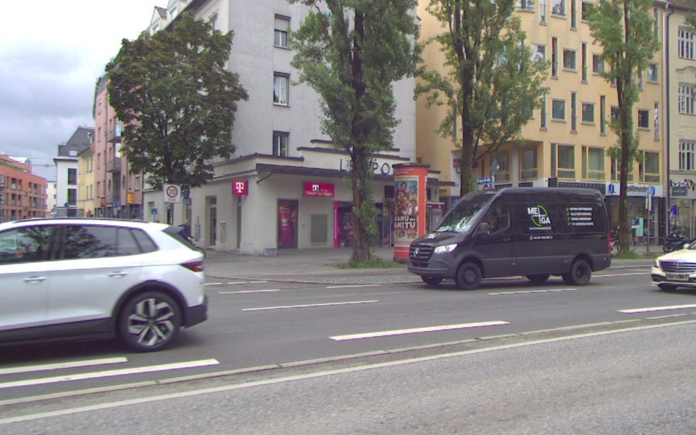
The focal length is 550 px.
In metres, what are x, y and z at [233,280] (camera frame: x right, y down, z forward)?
(-1.52, 0.80, 7.32)

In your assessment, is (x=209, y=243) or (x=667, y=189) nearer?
(x=209, y=243)

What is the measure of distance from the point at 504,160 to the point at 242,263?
113ft

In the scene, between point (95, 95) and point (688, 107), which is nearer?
point (688, 107)

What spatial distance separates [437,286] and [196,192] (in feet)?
76.9

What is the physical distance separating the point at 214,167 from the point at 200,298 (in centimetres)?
2509

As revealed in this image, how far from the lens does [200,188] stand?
109ft

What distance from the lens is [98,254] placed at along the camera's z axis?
6606mm

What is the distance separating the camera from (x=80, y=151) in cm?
6862

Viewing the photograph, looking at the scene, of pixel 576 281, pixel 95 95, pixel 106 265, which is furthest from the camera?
pixel 95 95

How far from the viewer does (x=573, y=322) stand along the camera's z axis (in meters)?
7.99

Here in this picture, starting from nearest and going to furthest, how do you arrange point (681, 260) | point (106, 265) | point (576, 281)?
point (106, 265), point (681, 260), point (576, 281)

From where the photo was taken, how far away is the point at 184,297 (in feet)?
22.9

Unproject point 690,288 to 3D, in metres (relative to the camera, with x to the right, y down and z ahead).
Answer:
(8.19, 1.64, 13.70)

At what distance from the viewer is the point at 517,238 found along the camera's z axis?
588 inches

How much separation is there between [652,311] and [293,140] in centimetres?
2533

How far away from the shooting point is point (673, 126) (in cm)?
3879

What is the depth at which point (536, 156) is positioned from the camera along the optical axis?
34.1 m

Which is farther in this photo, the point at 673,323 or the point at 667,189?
the point at 667,189

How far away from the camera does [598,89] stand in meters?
35.8

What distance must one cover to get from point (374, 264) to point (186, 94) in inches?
425

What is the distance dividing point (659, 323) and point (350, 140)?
46.8 ft

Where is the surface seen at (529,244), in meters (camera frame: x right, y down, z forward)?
(4.80, 0.69, 15.02)
